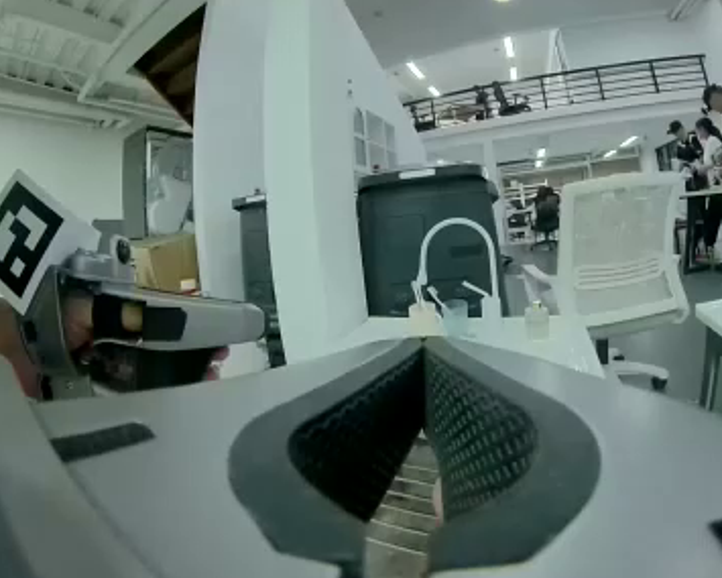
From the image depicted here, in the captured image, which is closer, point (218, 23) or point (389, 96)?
point (218, 23)

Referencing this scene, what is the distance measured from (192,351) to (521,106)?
6634 mm

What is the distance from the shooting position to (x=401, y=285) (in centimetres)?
116.9

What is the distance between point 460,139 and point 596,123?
2.815m

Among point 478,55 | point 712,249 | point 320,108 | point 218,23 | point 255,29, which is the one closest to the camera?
point 320,108

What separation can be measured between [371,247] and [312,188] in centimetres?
36.8

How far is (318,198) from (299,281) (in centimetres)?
26.9

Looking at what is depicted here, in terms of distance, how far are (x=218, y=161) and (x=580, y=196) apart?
5.734 ft

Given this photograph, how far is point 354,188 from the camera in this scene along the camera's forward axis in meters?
1.146

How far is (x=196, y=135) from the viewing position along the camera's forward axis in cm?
153.9

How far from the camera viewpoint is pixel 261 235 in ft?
4.917

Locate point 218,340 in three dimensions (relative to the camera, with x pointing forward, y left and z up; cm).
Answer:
(19.9, 8.9, -3.5)

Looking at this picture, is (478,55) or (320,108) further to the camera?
(478,55)

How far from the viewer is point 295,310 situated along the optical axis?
1.039 meters

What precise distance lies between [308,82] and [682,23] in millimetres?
7657

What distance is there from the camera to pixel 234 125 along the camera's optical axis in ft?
5.270

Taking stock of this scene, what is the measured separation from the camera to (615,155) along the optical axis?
4.166 metres

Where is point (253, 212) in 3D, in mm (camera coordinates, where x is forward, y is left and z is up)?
(1496, 542, 353)

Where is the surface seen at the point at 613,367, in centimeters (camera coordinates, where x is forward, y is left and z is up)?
(103.3, -99.0, -39.4)

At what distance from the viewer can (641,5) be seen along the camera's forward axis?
2579 mm

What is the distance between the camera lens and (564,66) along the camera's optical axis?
4.006m

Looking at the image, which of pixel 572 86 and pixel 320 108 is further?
pixel 572 86

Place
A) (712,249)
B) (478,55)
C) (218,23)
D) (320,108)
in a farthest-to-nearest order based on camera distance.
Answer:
(478,55) > (712,249) > (218,23) > (320,108)
